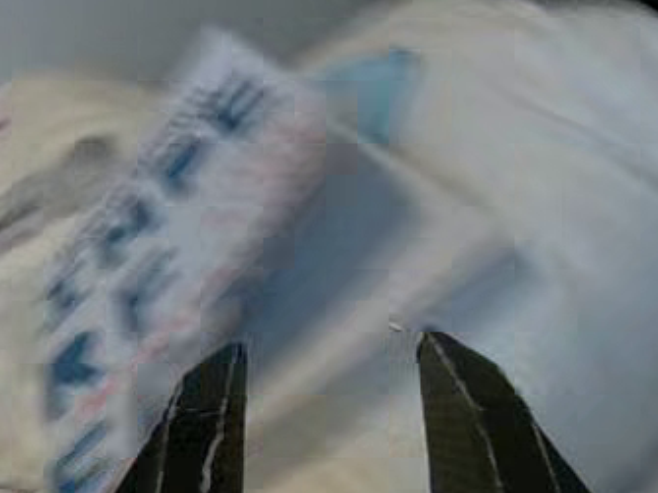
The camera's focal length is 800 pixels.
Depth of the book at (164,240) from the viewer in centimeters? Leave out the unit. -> 28.0
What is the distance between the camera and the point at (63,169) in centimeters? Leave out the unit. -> 45.1
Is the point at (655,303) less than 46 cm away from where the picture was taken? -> yes
